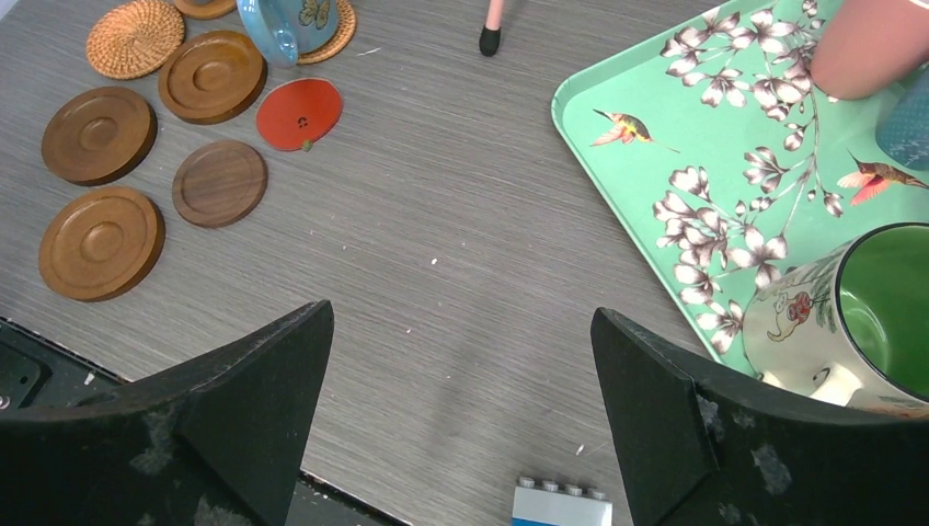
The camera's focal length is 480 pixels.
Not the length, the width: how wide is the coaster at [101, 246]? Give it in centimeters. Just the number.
10.8
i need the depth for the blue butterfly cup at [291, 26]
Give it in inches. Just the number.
16.7
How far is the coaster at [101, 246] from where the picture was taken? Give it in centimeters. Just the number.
42.5
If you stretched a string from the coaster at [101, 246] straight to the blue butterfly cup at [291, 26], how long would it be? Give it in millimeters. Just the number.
263
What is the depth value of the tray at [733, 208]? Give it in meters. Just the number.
0.394
